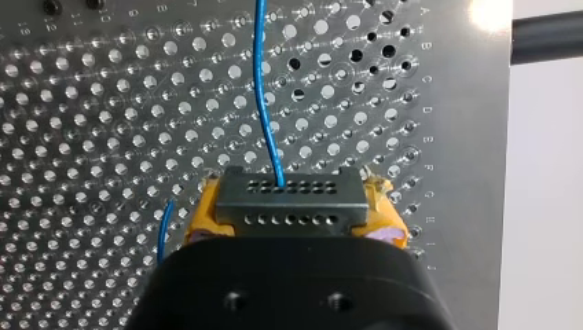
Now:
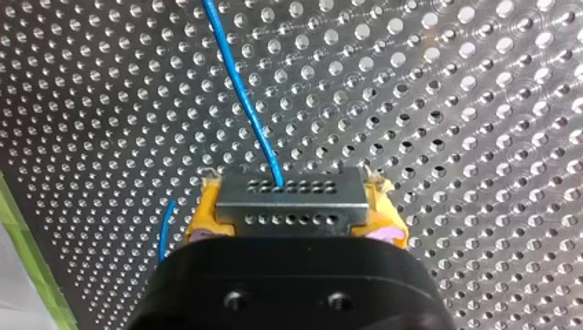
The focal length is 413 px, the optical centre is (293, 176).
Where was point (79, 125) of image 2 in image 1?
out of view
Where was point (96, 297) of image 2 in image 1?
out of view
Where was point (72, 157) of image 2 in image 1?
out of view
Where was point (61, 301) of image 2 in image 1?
out of view
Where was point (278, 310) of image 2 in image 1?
on the gripper
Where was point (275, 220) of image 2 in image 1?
moved
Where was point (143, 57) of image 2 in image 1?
out of view
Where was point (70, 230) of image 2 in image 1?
out of view
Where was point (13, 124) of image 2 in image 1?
out of view
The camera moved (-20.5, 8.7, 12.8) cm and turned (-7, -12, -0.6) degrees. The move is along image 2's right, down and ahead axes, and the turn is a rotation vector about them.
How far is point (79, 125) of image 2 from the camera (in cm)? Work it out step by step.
In image 1: out of view, so can't triangulate
Estimated depth ≈ 37.3 cm
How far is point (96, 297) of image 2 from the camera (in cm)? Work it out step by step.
In image 1: out of view, so can't triangulate
Estimated depth ≈ 48.8 cm
